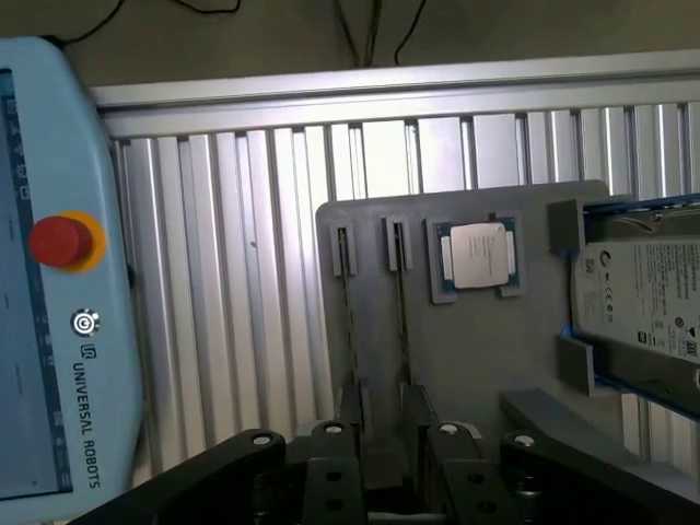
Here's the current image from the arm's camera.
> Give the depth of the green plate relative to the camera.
I don't see a green plate.
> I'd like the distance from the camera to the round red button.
~239 mm
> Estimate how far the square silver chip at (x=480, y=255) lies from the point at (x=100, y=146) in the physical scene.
~249 mm
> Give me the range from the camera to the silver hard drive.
~231 mm
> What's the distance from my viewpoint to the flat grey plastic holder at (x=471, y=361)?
~303 mm
